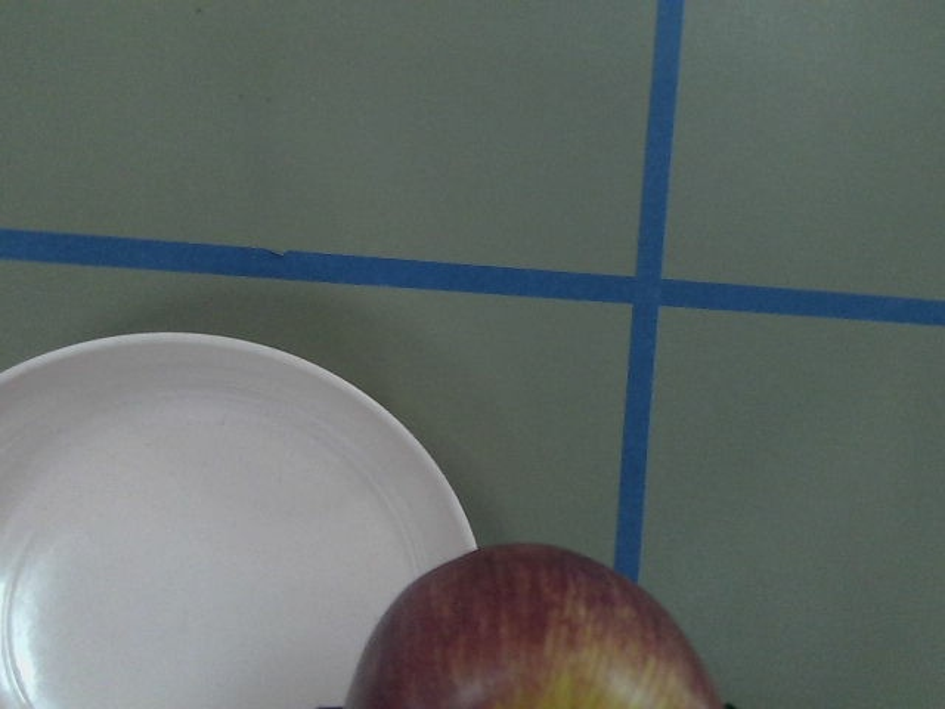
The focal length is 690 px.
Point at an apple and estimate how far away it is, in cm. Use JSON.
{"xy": [513, 627], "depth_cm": 14.5}
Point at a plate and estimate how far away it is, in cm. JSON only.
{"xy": [217, 513], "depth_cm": 23.4}
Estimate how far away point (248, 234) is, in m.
0.23
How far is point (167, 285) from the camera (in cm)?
23.2
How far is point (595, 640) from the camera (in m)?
0.14
